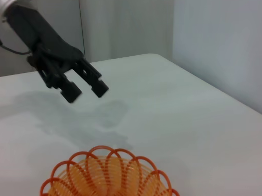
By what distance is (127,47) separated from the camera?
1.421 metres

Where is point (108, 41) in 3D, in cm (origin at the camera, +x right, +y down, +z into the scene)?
(-12.1, -30.3, 164.5)

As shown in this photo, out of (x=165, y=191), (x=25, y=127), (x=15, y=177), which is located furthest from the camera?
(x=25, y=127)

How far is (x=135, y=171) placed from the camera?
1.173ft

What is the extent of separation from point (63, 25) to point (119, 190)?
5.856 feet

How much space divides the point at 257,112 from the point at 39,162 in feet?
1.322

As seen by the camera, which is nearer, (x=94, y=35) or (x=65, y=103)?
(x=65, y=103)

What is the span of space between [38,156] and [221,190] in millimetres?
267

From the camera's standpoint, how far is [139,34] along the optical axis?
1277mm

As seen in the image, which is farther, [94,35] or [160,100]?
[94,35]

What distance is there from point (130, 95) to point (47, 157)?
0.246 meters

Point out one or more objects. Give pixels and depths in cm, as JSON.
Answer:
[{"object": "basket", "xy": [110, 184], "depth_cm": 35.9}]

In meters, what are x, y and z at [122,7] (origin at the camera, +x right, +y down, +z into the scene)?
(-0.040, -0.414, 1.395)

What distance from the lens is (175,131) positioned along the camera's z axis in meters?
0.530

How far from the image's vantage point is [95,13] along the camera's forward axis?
5.746ft

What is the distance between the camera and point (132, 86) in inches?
27.41

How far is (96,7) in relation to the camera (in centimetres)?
172.2

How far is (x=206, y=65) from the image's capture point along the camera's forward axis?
0.738m
